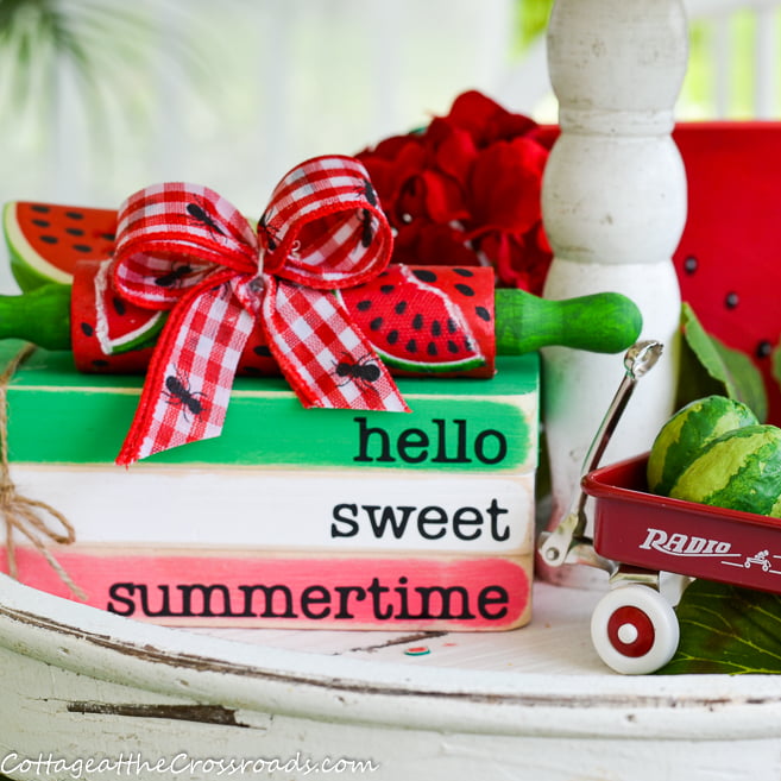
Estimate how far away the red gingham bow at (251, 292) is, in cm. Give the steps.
Endpoints: (95, 311), (390, 260)
Physical size ≈ 8.5 cm
Size in the image = √((390 − 95)² + (311 − 260)²) = 299 px
Focal length ≈ 2710 px
Depth = focal length × physical size / size in the image = 2710 × 8.5 / 299 = 77.0 cm
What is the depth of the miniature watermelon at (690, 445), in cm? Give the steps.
Endpoints: (647, 485), (747, 406)
Physical size ≈ 3.6 cm
Size in the image = √((747 − 647)² + (485 − 406)²) = 127 px
Depth = focal length × physical size / size in the image = 2710 × 3.6 / 127 = 76.8 cm
